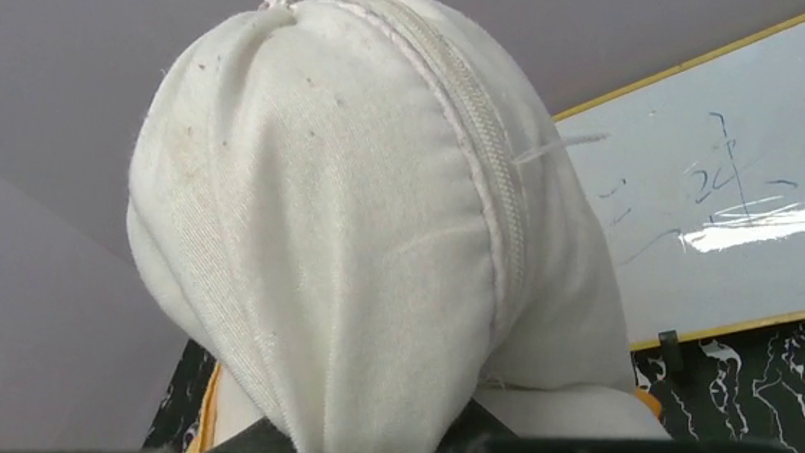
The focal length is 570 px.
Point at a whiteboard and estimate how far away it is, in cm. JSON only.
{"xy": [729, 183], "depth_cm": 42.2}
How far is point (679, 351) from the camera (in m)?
0.436
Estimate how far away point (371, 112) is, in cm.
9.7
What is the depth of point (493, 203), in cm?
9.9
